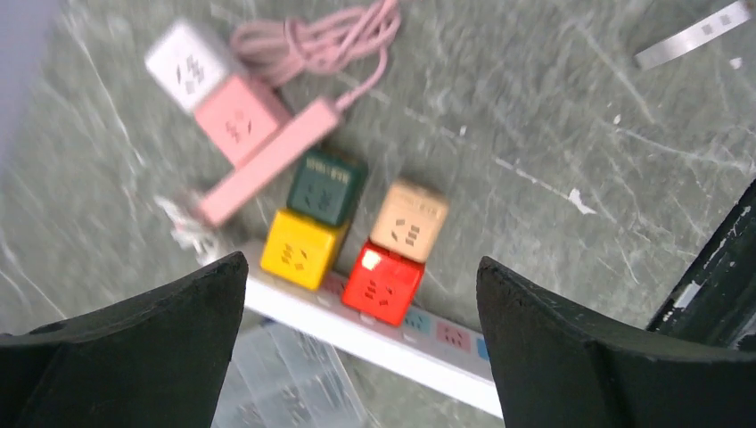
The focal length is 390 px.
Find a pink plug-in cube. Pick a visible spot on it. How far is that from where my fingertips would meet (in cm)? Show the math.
Where the fingertips would meet: at (361, 261), depth ≈ 14.9 cm
Pink plug-in cube: at (242, 113), depth ≈ 33.9 cm
Ahead = object depth − fingertip depth = 33.9 − 14.9 = 19.0 cm
Right of the fingertips ≈ -11.2 cm
Down from the fingertips ≈ -10.8 cm
Distance = √(ahead² + right² + down²) = √(19.0² + (-11.2)² + (-10.8)²) = 24.6 cm
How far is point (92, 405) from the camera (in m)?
0.068
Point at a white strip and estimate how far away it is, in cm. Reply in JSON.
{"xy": [662, 51], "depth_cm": 34.3}
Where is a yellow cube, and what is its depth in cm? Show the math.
Position in the image: (303, 244)
Opposite edges: (268, 235), (335, 258)
Size in pixels = √((335 − 268)² + (258 − 235)²) = 71 px
True size ≈ 6.4 cm
Distance = focal length × true size / size in pixels = 390 × 6.4 / 71 = 35.2 cm
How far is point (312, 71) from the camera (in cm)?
39.0
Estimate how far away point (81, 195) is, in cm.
44.2
